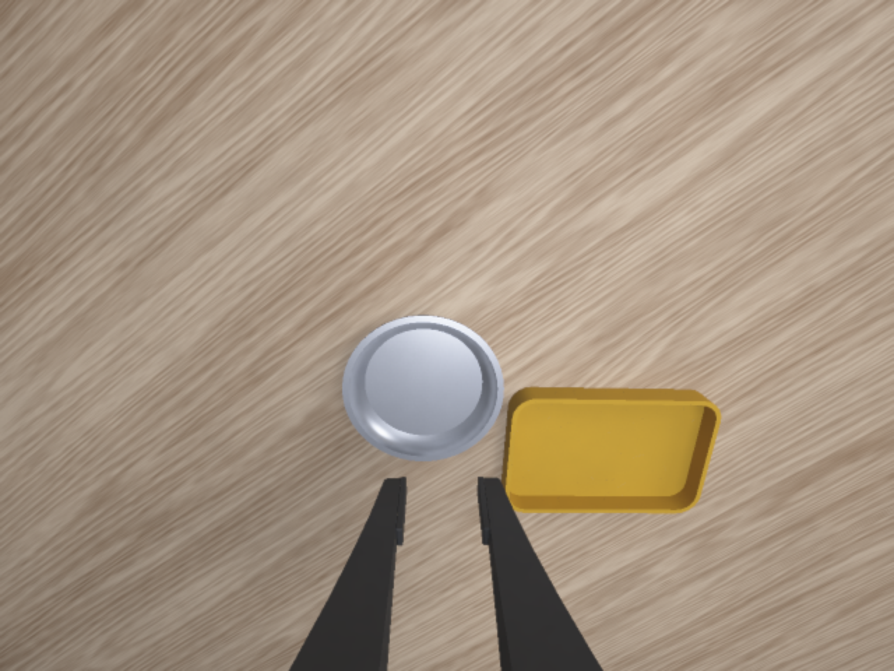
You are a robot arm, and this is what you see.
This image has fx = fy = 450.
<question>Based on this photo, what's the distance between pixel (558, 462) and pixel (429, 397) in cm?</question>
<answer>7 cm.</answer>
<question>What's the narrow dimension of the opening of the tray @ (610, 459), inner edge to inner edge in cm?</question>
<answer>6 cm.</answer>
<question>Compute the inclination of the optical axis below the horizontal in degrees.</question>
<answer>70 deg.</answer>
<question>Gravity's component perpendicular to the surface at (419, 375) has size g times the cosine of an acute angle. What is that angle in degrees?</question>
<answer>0 deg.</answer>
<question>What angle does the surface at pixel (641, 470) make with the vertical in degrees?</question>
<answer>90 deg.</answer>
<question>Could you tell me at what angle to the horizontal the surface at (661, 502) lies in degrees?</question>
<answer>85 deg.</answer>
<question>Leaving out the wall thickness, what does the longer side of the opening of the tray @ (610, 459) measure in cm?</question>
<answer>9 cm.</answer>
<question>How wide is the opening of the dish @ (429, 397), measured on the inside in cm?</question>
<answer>6 cm.</answer>
